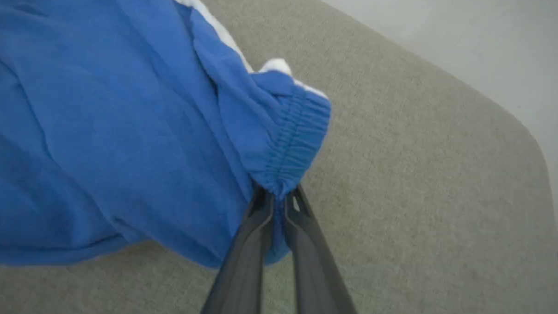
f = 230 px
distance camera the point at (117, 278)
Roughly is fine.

The z-distance from the camera to the point at (117, 278) is 12 cm.

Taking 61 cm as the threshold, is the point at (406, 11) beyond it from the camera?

No

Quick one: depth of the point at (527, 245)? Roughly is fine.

The point at (527, 245) appears at a camera distance of 19 cm.

